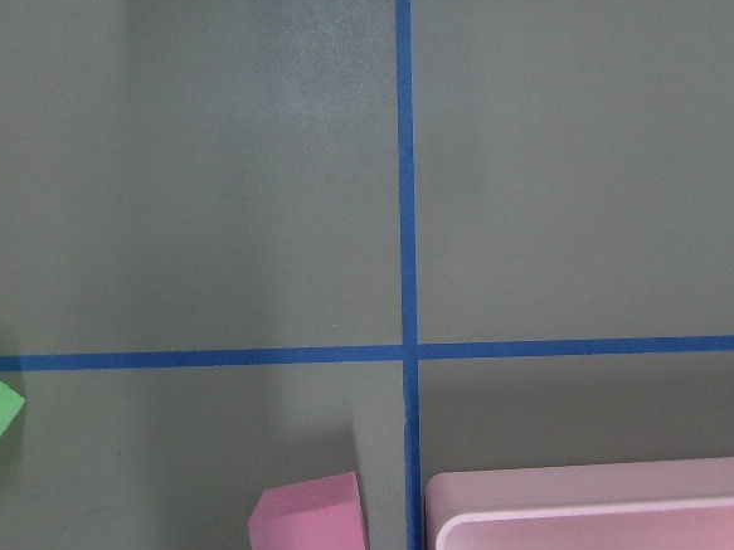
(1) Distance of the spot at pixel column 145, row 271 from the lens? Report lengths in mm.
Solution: 379 mm
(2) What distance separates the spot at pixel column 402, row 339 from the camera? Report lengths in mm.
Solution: 385 mm
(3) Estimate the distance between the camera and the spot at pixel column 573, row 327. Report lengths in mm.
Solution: 391 mm
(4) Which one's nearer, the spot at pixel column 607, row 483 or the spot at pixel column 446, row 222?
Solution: the spot at pixel column 607, row 483
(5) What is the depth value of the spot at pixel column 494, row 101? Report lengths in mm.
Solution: 396 mm
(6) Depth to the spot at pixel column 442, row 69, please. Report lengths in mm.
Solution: 395 mm
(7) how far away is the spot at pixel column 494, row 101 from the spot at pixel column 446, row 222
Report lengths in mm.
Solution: 89 mm
